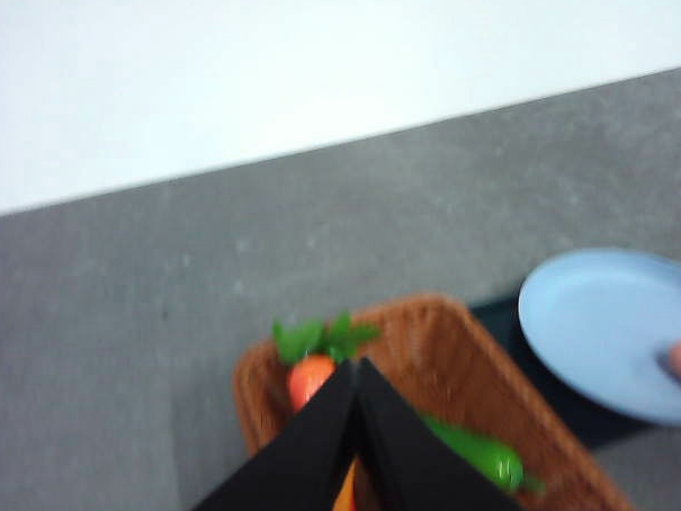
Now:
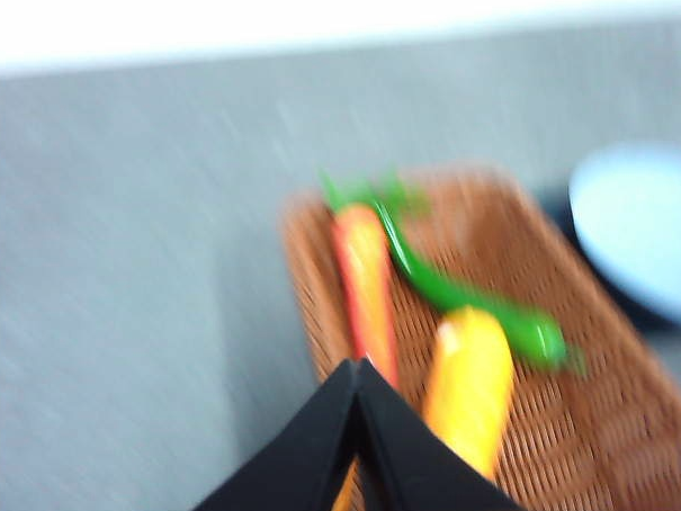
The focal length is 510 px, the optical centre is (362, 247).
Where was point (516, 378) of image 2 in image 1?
hidden
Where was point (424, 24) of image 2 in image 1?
[369, 133]
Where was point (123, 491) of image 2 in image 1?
out of view
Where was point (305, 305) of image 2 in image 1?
hidden
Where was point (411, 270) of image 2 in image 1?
hidden
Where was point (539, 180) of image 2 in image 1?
[490, 288]
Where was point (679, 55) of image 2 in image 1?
[609, 138]
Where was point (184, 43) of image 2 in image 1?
[138, 179]
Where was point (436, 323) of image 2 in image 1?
hidden
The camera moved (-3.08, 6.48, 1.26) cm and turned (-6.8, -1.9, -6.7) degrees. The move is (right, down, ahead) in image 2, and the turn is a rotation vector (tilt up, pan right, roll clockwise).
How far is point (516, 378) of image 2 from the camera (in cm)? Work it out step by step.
Match in image 1: hidden, so can't triangulate
Depth by eye ≈ 35.8 cm
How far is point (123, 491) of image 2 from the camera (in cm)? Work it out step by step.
Match in image 1: out of view, so can't triangulate
Depth by eye ≈ 30.7 cm
